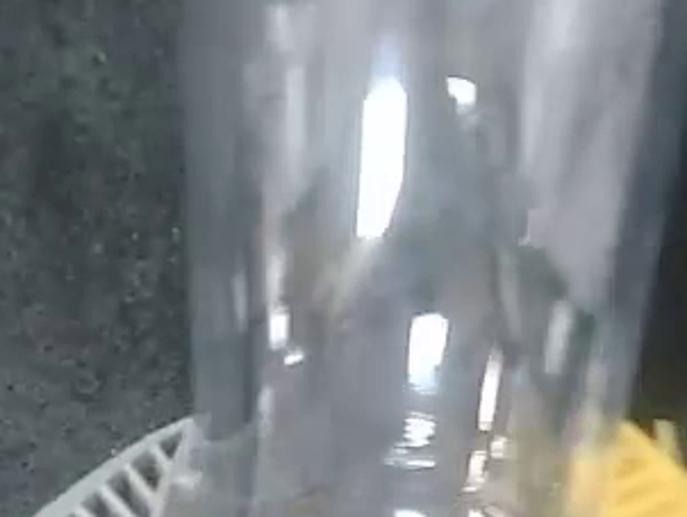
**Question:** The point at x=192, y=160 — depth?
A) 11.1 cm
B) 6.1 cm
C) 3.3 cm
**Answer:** A)

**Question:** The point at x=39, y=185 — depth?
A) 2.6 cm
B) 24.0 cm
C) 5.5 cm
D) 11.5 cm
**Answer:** D)

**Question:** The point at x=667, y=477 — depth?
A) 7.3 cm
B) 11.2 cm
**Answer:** B)

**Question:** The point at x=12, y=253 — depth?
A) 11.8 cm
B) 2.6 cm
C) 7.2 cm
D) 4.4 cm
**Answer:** A)

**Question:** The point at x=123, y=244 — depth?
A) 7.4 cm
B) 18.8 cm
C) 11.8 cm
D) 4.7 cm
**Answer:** C)

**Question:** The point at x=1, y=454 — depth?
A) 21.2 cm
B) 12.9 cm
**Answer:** B)

